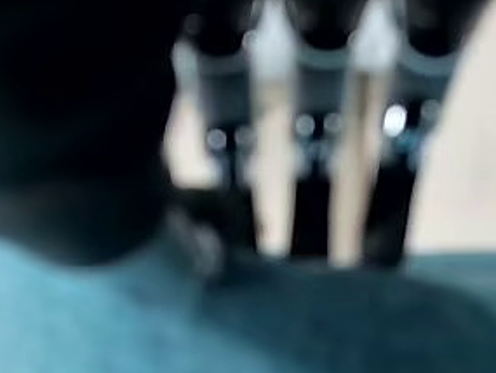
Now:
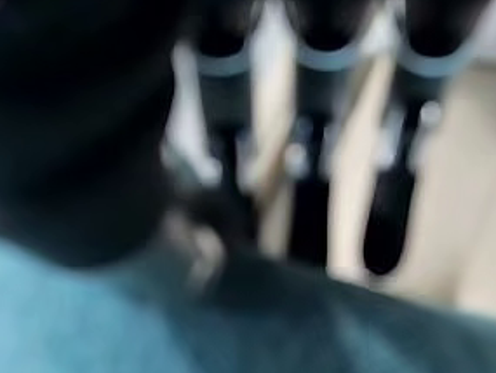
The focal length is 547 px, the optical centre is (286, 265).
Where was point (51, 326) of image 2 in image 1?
out of view
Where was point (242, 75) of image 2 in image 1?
on the gripper
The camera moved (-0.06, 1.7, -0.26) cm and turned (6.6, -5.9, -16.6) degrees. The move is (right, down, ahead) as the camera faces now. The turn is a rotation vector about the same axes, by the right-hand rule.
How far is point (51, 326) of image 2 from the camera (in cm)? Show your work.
In image 1: out of view, so can't triangulate
Estimated depth ≈ 9.1 cm
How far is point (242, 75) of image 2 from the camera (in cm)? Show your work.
In image 1: it moves with the camera, so can't triangulate
Estimated depth ≈ 11.0 cm
